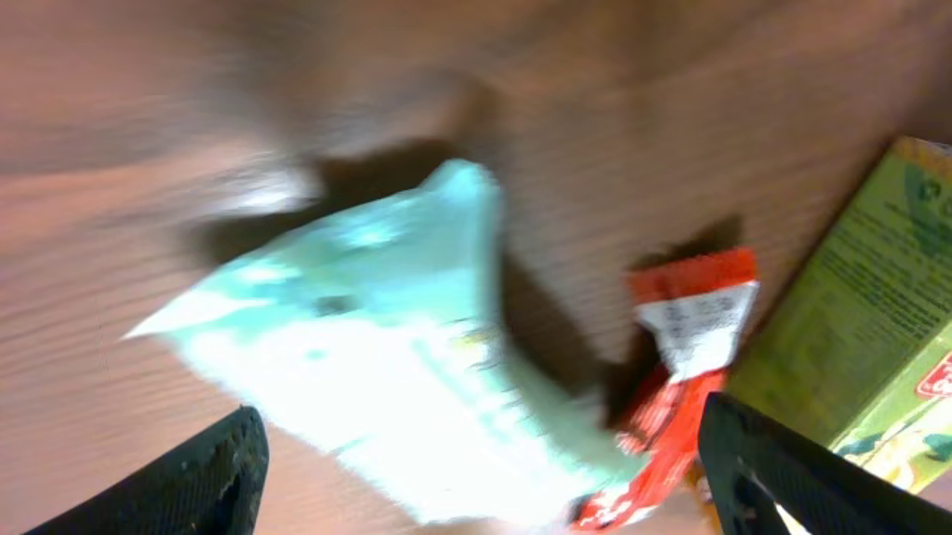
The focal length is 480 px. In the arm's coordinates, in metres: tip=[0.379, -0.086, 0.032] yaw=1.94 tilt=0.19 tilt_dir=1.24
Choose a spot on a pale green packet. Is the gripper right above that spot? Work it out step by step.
Pale green packet: pixel (342, 327)
Spot straight below the gripper: (461, 388)
Error right in the picture ~ -0.024 m
Error up in the picture ~ 0.016 m
Picture right, in the arm's axes = (cos(yaw), sin(yaw)) = (cos(1.94), sin(1.94)) = (-0.361, 0.933)
Picture up, in the arm's axes = (-sin(yaw), cos(yaw)) = (-0.933, -0.361)
Move = error right * picture right + error up * picture up = -0.024 * (-0.361, 0.933) + 0.016 * (-0.933, -0.361) = (-0.006, -0.028) m
Goal = tip + move = (0.379, -0.086) + (-0.006, -0.028) = (0.373, -0.114) m
Distance to move = sqrt((-0.006)**2 + (-0.028)**2) = 0.029 m
Lined up (within 0.02 m)? 0.029 >= 0.02, so no
